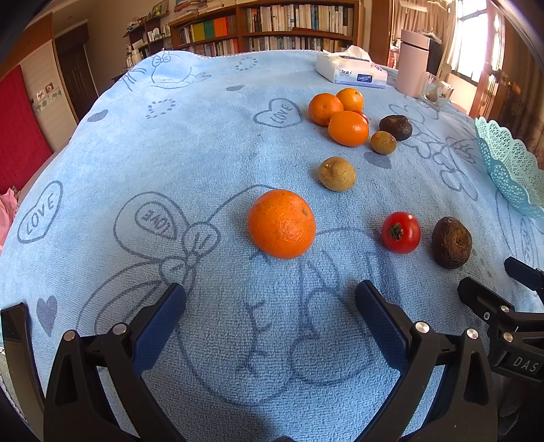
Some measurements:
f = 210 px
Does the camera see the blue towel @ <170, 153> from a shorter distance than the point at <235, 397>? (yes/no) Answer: No
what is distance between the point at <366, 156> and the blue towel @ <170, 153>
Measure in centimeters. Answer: It's about 19.6 centimeters.
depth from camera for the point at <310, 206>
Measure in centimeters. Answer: It's about 14.7 centimeters away.
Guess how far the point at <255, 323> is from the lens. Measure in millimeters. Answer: Its depth is about 98 millimeters.
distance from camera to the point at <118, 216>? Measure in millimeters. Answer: That's 144 millimeters.
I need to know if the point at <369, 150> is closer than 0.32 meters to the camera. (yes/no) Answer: Yes
